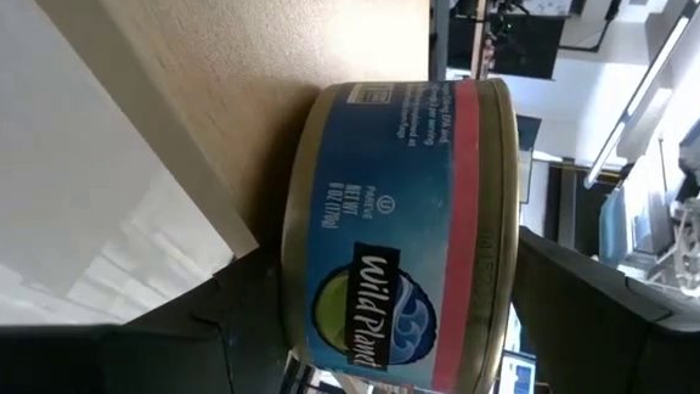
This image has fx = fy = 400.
If the robot was trying to centre the gold lid, did its aim overshoot to the left? yes
To set a sponge in the opposite half of the image from the gold lid, should the robot put it in the right or left half? left
